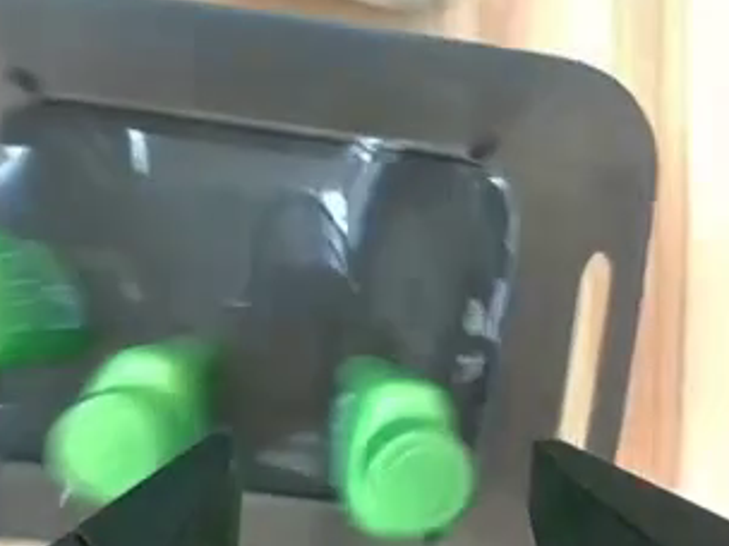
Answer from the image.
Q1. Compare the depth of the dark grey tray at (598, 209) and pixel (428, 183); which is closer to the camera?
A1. dark grey tray at (598, 209)

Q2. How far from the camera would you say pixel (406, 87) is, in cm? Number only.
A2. 21.3

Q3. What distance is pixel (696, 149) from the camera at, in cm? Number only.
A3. 27.2

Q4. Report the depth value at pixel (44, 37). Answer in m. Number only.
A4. 0.200

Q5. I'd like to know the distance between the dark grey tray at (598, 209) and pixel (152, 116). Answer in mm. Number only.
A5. 143

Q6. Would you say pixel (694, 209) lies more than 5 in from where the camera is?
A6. yes

